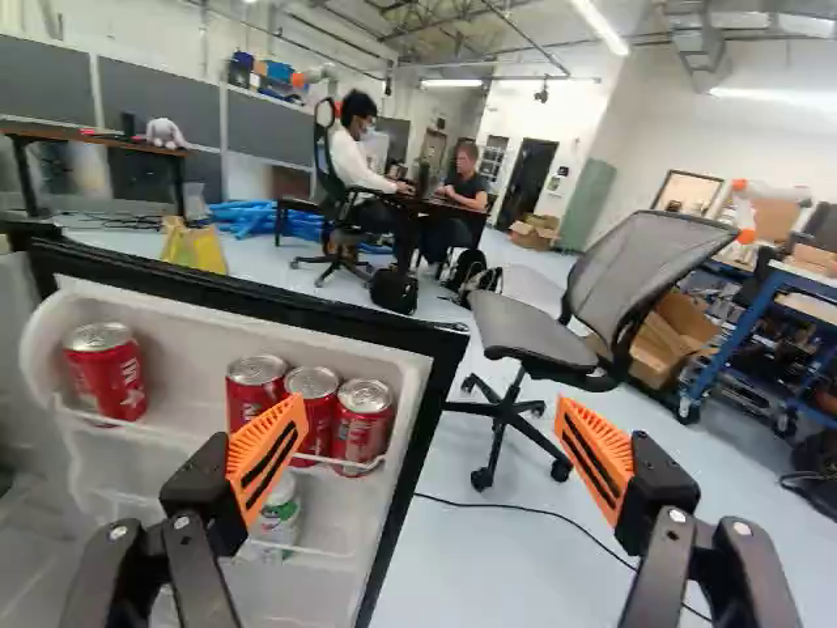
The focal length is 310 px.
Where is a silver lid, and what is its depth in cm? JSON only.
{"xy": [361, 395], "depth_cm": 33.2}
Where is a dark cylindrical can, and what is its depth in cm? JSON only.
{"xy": [315, 382], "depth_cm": 33.1}
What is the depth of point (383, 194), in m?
2.18
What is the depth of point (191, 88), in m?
2.55
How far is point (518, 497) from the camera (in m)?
1.13
